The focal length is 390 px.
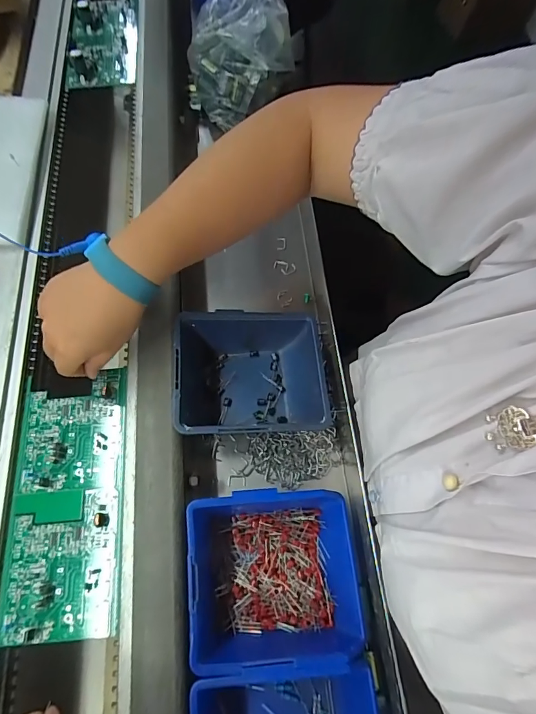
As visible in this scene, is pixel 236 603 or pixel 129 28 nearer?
pixel 236 603

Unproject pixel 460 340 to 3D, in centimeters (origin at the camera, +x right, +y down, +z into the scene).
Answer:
(11.6, -0.9, 24.4)

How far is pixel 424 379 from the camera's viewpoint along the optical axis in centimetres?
26.4

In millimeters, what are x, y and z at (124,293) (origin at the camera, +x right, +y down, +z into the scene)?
(-112, -49, 303)

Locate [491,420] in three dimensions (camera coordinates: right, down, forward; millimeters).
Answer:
(122, 35, 221)

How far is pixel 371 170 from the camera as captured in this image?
283 mm

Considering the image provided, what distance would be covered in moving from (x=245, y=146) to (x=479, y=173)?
182 millimetres

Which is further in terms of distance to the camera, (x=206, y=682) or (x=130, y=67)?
(x=130, y=67)

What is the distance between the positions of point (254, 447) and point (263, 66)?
1.442 feet

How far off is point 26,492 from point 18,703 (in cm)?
24.7

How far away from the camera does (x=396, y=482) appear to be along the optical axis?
28.0cm

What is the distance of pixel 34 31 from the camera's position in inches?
24.19

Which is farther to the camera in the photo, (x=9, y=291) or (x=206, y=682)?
(x=9, y=291)

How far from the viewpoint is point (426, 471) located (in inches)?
10.20

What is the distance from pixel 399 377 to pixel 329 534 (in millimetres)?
157

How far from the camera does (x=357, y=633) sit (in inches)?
11.87

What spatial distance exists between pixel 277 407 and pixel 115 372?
164 mm

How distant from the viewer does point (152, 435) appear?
0.335 metres

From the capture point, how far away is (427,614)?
23.8 cm

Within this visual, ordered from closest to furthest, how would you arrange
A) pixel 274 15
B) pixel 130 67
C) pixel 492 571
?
pixel 492 571, pixel 274 15, pixel 130 67

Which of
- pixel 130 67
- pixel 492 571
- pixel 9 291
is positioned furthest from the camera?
pixel 130 67

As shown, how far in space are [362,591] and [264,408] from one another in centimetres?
18.3

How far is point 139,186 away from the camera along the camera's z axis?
1.494ft
